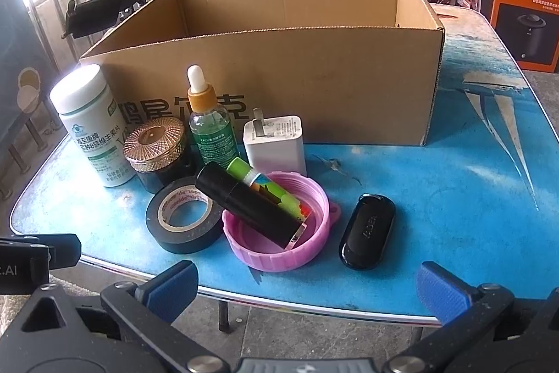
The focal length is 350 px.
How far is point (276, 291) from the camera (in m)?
0.224
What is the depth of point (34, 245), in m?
0.129
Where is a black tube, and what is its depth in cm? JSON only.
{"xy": [251, 204], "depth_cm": 22.8}
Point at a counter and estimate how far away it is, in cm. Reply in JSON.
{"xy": [508, 197], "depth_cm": 25.9}
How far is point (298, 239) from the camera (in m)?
0.230
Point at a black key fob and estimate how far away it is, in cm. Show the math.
Location: (368, 232)
Edge pixels: (346, 225), (387, 238)
Span in the image = √((387 - 346)² + (238 - 225)²) = 43 px
Real span ≈ 3.0 cm
Distance = focal length · real span / span in the image = 350 · 3.0 / 43 = 24.4 cm
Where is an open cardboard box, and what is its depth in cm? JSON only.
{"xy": [301, 83], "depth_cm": 26.9}
